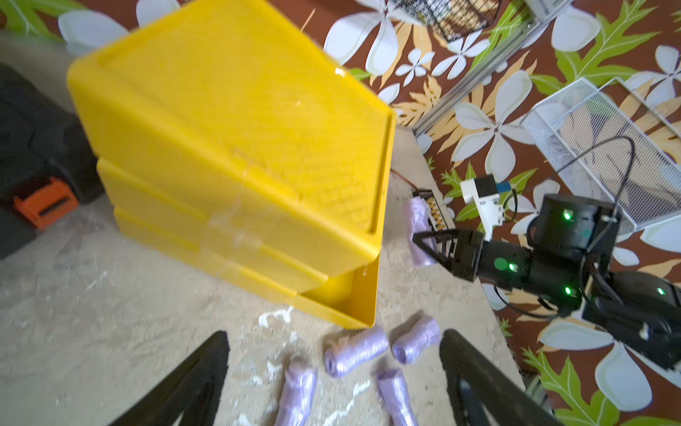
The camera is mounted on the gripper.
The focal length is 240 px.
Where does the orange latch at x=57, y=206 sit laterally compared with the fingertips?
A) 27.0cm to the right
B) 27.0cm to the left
B)
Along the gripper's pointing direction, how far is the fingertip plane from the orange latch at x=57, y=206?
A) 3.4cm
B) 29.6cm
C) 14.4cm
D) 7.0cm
C)
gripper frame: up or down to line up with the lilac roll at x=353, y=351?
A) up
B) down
B)
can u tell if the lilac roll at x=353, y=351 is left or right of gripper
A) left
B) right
B)
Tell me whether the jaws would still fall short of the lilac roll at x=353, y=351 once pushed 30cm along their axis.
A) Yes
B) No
B)
